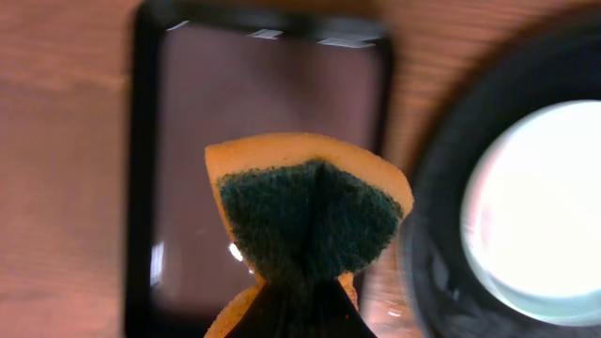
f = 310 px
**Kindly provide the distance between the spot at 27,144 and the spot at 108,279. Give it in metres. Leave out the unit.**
0.131

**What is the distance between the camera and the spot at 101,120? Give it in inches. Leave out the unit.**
9.7

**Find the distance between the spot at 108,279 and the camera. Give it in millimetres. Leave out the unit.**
268

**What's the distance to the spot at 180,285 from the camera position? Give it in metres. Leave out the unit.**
0.267

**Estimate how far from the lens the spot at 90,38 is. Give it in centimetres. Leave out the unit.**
23.7

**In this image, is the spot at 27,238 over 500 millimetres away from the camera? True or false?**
False

